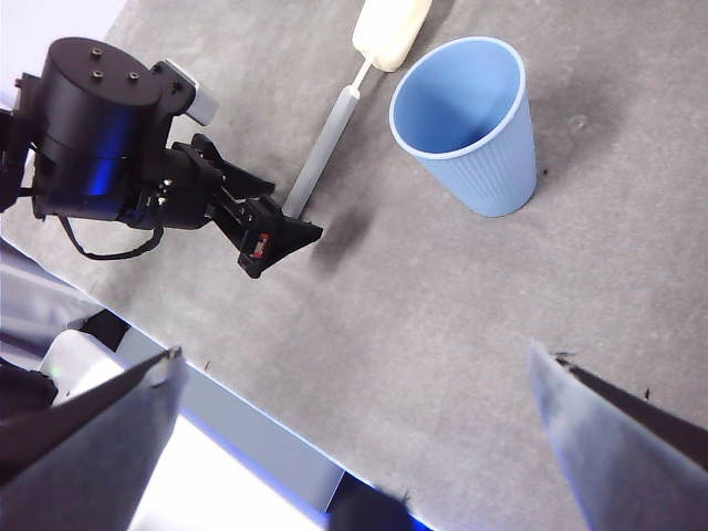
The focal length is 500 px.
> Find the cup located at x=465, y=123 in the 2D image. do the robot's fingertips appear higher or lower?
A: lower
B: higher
A: lower
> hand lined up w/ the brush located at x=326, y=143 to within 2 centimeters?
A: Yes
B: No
B: No
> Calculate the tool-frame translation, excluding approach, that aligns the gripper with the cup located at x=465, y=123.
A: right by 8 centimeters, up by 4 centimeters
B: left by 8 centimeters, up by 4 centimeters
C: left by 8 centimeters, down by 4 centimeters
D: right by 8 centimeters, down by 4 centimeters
A: right by 8 centimeters, up by 4 centimeters
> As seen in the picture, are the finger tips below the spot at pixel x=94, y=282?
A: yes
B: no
A: yes
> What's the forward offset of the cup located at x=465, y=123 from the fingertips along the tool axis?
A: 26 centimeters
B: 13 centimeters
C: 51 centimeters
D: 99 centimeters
A: 26 centimeters
